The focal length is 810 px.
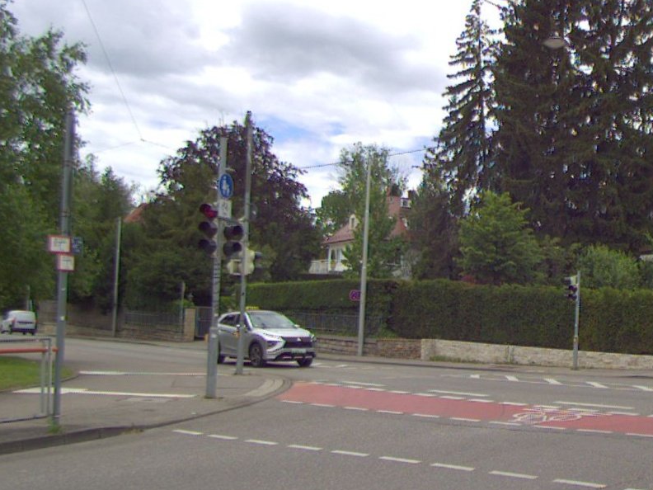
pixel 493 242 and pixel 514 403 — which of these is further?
pixel 493 242

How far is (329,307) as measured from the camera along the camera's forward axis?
1499 inches

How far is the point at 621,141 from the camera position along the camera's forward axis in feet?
134

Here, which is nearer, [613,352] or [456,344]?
[613,352]

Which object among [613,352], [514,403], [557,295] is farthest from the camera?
[557,295]

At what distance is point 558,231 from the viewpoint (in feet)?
141

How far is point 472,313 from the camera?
32364 millimetres

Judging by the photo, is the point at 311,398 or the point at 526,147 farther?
the point at 526,147

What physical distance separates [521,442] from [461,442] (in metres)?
0.66

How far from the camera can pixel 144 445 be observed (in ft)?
29.5

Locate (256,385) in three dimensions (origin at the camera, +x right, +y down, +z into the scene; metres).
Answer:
(-1.18, 2.38, 14.64)

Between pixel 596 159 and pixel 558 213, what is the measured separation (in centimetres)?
420

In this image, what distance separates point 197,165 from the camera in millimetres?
61233

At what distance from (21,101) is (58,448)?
16.6 metres

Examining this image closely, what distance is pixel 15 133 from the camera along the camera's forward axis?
23465 millimetres

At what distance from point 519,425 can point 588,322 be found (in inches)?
802

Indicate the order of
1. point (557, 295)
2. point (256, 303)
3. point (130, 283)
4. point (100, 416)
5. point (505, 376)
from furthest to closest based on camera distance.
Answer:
point (130, 283) > point (256, 303) > point (557, 295) > point (505, 376) > point (100, 416)

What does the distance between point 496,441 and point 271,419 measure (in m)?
3.35

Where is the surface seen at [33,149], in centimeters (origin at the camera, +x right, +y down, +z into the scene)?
(-723, -226, 2260)

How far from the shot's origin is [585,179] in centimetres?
4085

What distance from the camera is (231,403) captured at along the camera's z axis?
12324 mm

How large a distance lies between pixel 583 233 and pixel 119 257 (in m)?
36.2

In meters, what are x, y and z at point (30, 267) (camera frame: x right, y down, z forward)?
(-6.82, 0.57, 20.87)
